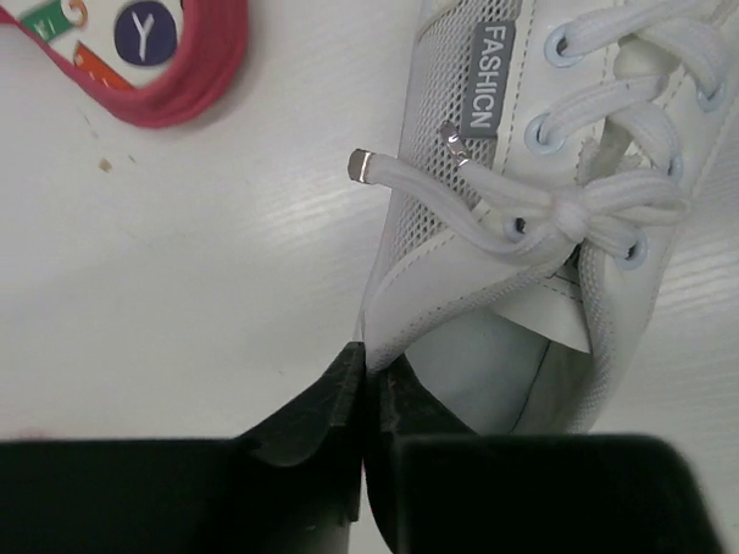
lateral correction for the white sneaker at (537,220) = right
